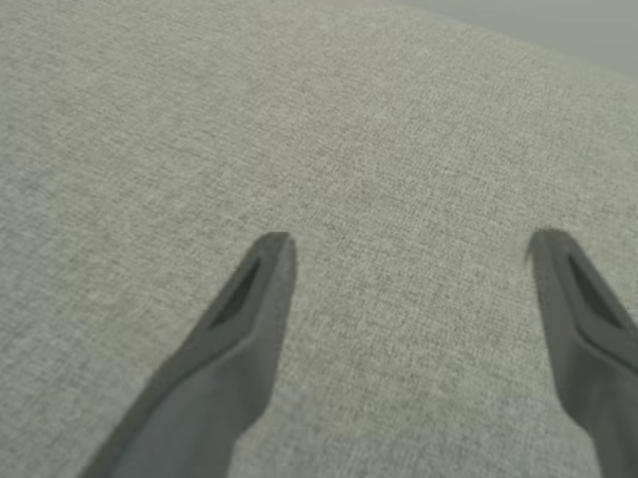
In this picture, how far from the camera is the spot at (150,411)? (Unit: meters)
0.073 m
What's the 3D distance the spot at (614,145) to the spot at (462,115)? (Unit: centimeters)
5.7 cm
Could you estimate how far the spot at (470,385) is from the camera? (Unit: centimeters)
13.3 cm
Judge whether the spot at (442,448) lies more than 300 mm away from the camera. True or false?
false
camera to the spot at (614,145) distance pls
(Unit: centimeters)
20.9 cm
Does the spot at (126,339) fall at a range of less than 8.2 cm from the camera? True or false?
false
